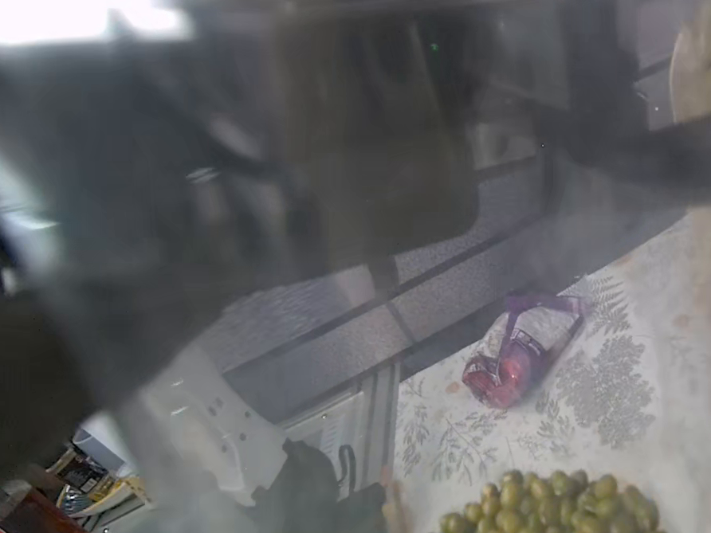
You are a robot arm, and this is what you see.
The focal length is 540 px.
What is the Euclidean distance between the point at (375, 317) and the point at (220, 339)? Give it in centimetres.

I'd say 1.9 cm.

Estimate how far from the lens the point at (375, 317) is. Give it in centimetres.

The point at (375, 317) sits about 7.8 cm away.

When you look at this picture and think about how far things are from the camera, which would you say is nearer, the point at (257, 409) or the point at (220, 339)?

Going with the point at (220, 339).

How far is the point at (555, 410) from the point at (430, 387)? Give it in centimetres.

My estimate is 2.2 cm.

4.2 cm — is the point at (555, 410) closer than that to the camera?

No.

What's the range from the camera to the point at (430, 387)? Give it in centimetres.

Roughly 8.5 cm from the viewpoint.

